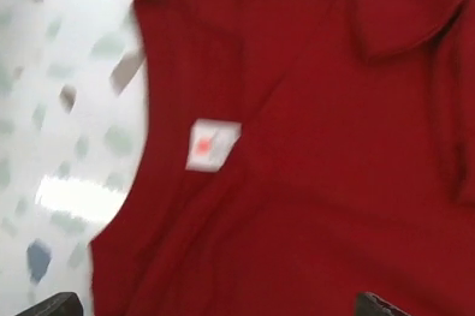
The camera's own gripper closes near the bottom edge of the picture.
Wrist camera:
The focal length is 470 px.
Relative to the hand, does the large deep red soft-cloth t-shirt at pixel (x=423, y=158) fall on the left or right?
Right
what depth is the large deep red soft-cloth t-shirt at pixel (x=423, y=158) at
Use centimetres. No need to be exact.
27 cm
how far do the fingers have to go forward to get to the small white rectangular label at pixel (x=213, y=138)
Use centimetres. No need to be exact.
13 cm
